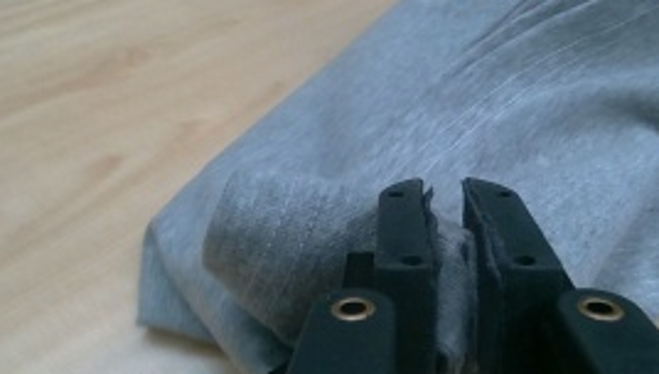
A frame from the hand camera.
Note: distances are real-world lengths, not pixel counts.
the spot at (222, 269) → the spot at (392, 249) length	5.5 cm
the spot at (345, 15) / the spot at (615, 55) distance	17.9 cm
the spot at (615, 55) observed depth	17.0 cm
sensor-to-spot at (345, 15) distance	31.6 cm
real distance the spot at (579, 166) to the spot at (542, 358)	9.5 cm
